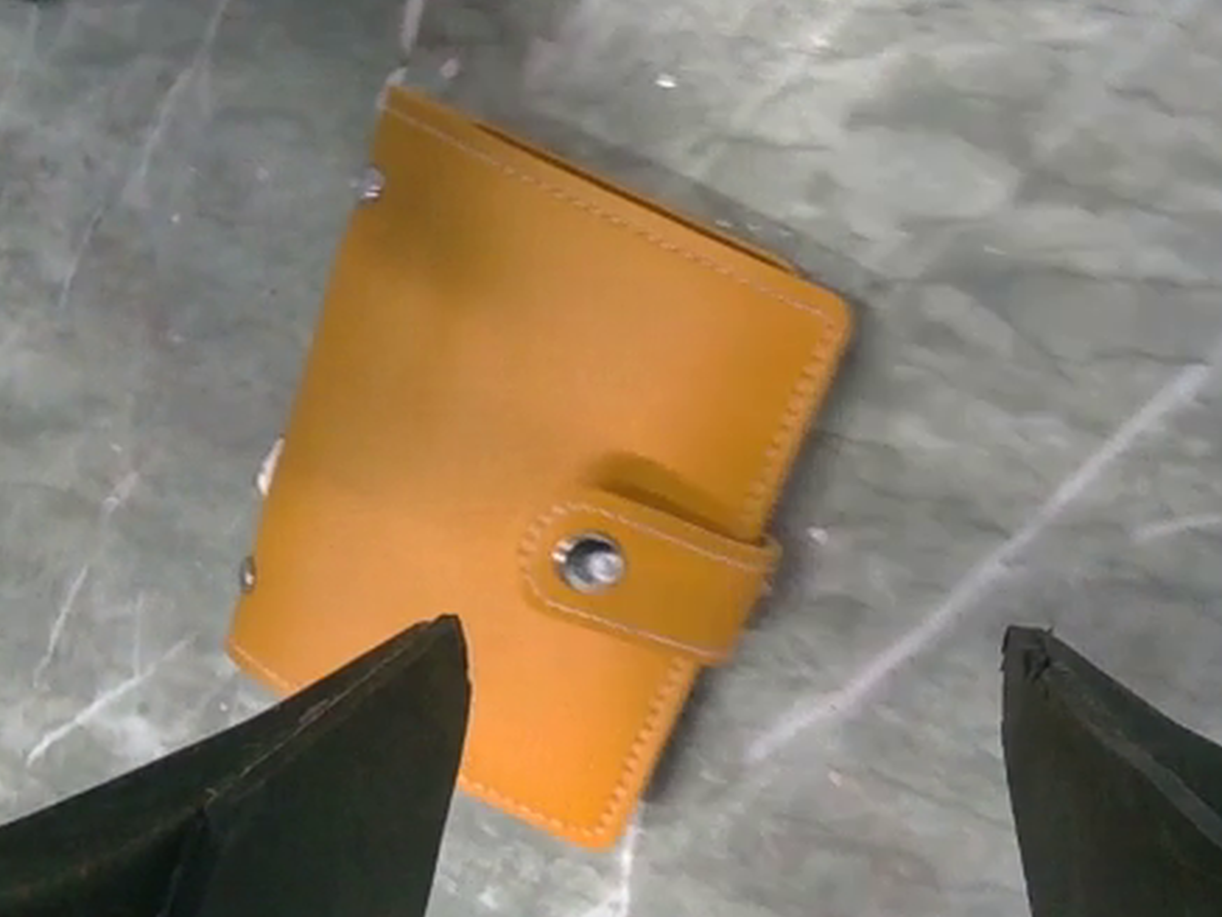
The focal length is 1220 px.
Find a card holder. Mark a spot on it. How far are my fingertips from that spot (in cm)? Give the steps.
Where the fingertips would meet: at (724, 647), depth ≈ 14.9 cm
Card holder: at (571, 362), depth ≈ 18.9 cm
Forward = object depth - fingertip depth = 18.9 - 14.9 = 4.0 cm
Right of the fingertips ≈ -2.5 cm
Down from the fingertips ≈ -3.9 cm
Total distance = √(forward² + right² + down²) = √(4.0² + (-2.5)² + (-3.9)²) = 6.1 cm
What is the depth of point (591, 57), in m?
0.190
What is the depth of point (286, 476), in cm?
20.6
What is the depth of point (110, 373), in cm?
22.3
